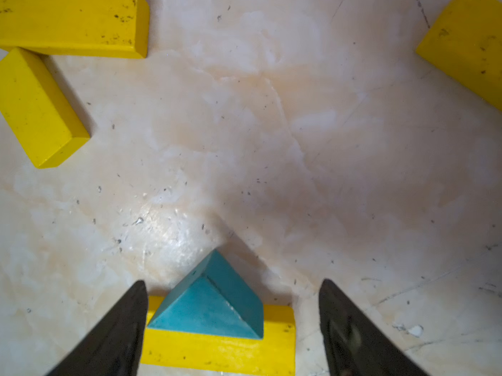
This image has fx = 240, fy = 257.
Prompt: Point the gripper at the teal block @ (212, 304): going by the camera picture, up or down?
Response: down

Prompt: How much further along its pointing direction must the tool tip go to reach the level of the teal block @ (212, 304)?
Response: 0.6 inches

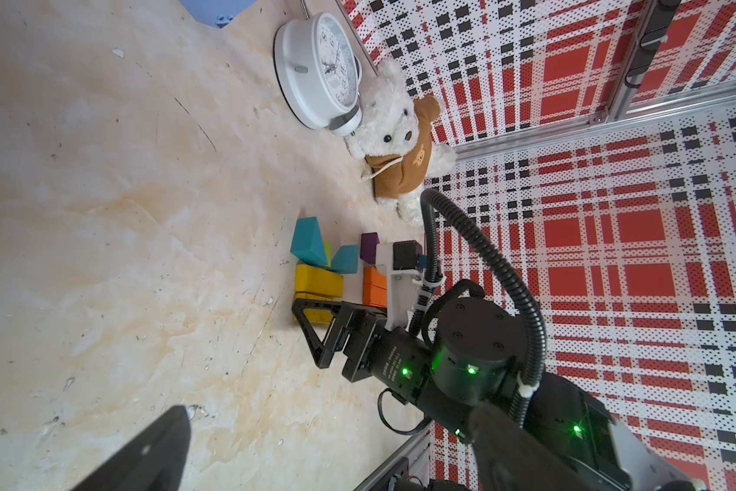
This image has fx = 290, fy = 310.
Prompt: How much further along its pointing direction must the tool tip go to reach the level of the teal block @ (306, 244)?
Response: 9.5 inches

